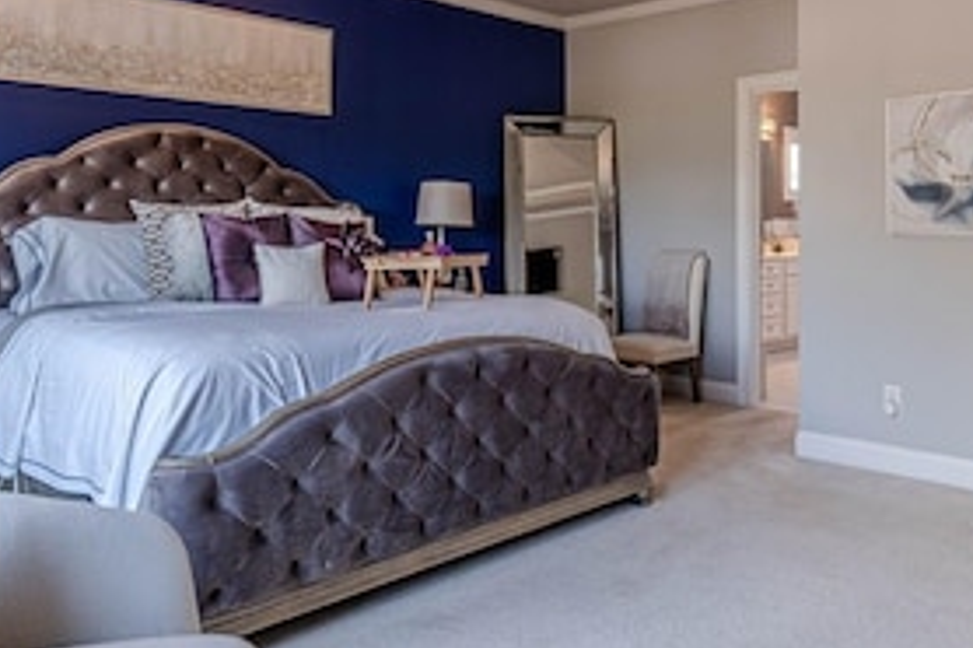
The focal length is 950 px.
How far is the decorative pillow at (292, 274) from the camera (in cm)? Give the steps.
Endpoints: (257, 273), (326, 273)
Real size ≈ 29.2 cm
Size in pixels = 326 − 257 = 69 px
Depth = focal length × real size / size in pixels = 950 × 29.2 / 69 = 402.0 cm
